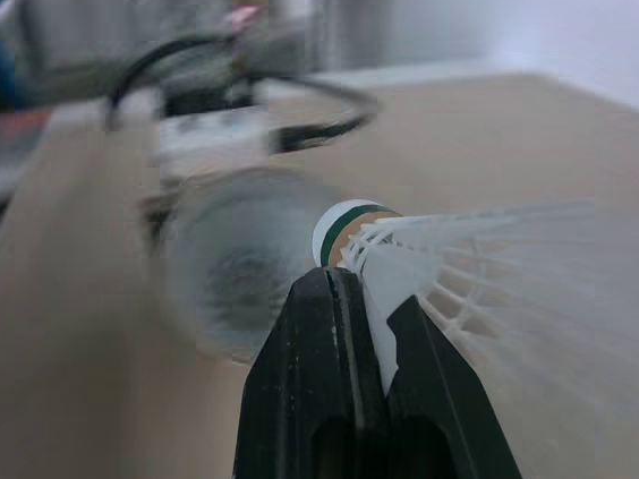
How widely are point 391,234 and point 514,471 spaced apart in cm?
5.4

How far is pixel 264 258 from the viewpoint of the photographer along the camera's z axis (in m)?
0.144

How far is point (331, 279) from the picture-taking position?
79mm

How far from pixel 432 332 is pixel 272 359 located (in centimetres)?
2.4

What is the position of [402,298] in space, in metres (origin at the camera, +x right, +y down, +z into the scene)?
(0.014, 0.010, 0.074)

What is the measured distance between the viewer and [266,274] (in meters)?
0.142

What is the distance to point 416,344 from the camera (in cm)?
6.6

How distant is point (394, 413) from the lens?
0.058 meters

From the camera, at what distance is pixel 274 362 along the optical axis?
64mm

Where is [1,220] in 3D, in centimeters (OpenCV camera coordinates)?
(-31.6, -1.9, 43.3)

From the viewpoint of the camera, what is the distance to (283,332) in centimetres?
6.9

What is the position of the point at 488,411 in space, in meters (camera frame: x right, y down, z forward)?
(0.023, 0.023, 0.060)

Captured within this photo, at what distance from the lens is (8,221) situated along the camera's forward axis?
1.412 feet

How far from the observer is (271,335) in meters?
0.070
